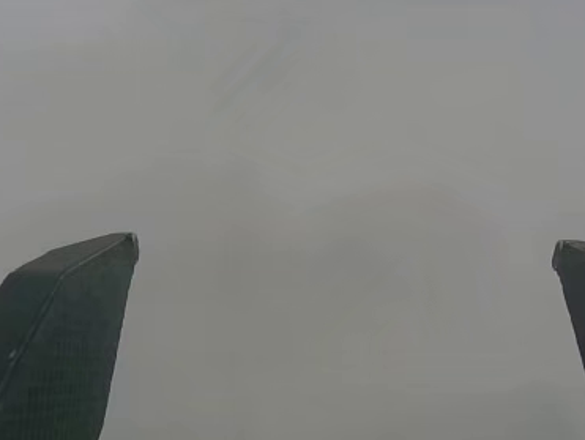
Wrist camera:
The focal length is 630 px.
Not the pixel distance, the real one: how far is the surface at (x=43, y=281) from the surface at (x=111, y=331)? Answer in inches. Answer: Around 0.8 in
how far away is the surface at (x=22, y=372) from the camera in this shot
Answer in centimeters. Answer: Around 6.2 cm
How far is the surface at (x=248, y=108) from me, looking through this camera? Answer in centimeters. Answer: Around 18.3 cm
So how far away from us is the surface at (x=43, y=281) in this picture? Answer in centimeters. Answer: Around 7.2 cm
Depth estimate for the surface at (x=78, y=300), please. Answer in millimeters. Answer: Around 76 mm
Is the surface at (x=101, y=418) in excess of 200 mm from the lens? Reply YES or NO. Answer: NO
